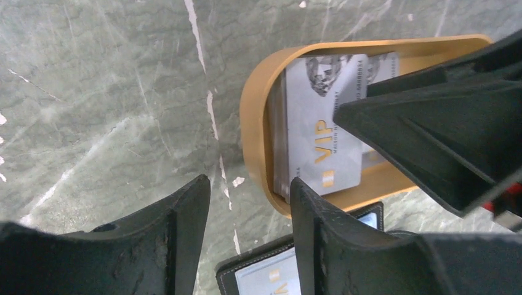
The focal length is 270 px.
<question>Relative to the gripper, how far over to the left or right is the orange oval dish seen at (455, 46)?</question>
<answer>right by 14.0 centimetres</answer>
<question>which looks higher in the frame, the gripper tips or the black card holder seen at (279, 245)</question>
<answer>the gripper tips</answer>
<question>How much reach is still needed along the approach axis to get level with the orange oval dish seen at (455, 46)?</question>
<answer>about 9.0 centimetres</answer>
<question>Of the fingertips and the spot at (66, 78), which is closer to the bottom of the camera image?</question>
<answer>the fingertips</answer>
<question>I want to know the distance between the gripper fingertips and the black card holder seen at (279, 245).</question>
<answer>about 8.8 centimetres</answer>
